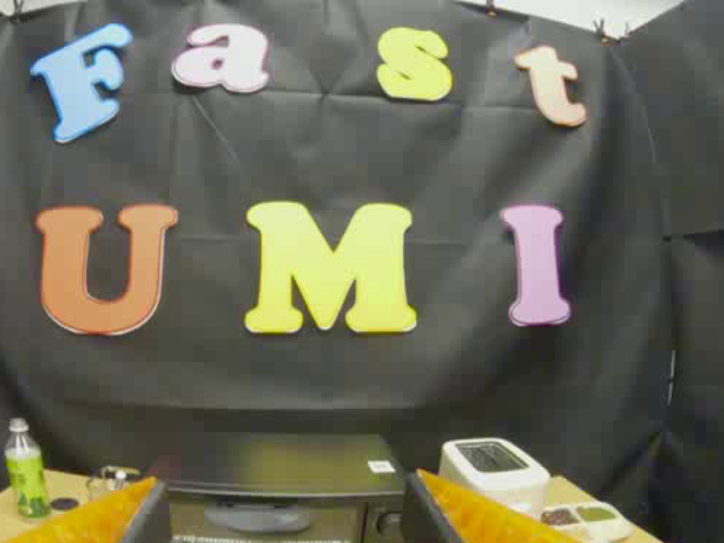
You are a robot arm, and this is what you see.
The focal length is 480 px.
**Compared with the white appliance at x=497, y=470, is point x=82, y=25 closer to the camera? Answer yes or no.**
no

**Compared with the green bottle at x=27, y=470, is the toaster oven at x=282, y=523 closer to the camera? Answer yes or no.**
yes

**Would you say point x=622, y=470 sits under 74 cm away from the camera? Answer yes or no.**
no

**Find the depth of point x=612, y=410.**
about 102 cm

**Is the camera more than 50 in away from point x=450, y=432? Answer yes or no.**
no

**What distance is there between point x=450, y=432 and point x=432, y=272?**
about 40 cm

